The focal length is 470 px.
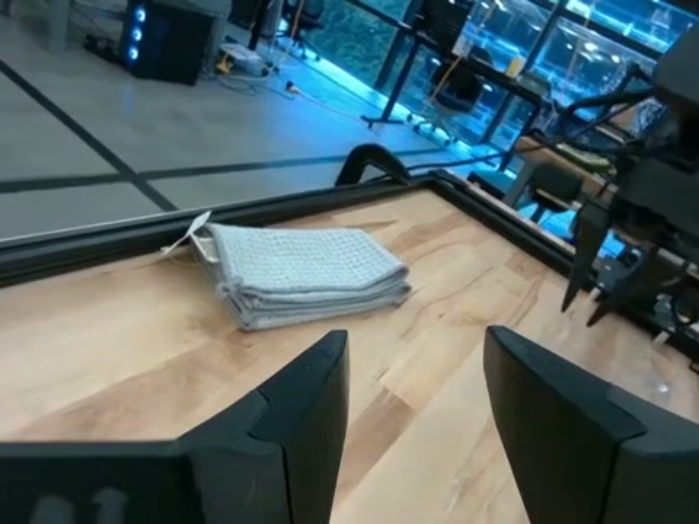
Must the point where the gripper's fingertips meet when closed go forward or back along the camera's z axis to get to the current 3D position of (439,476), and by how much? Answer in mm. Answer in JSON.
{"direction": "forward", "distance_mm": 188}

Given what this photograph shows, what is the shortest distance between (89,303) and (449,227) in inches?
19.50

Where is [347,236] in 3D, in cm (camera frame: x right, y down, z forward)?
(-0.2, -2.5, 46.5)

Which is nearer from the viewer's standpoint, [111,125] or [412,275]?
[412,275]

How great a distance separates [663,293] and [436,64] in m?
4.267

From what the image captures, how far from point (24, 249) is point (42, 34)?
365.6 centimetres

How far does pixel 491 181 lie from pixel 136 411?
2.535 meters

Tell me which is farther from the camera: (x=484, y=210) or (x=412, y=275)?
(x=484, y=210)

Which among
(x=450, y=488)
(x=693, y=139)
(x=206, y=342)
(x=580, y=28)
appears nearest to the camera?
(x=450, y=488)

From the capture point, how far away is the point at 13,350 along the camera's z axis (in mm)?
257

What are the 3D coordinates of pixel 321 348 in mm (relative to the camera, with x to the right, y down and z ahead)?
(-6, 17, 94)

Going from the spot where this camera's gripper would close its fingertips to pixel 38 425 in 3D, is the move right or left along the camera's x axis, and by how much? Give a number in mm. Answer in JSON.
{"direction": "left", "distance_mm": 163}

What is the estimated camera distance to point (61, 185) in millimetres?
1876

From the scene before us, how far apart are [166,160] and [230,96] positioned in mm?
1432

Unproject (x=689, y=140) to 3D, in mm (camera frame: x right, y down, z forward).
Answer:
(256, -92, 341)

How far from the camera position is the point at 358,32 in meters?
4.816

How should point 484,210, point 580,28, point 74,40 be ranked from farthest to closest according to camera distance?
point 580,28 → point 74,40 → point 484,210

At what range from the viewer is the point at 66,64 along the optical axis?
2.880m

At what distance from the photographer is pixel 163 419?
25.7 cm

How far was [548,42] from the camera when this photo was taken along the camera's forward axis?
404.8 cm

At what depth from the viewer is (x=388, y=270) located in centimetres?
42.9

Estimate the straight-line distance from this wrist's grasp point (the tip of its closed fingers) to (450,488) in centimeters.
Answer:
22.6

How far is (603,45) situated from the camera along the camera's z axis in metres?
3.889

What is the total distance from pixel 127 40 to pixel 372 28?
2.473 meters

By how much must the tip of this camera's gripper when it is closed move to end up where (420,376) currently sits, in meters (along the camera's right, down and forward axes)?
(0.041, 0.071, 0.265)

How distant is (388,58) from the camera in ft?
15.346

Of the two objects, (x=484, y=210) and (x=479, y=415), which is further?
(x=484, y=210)
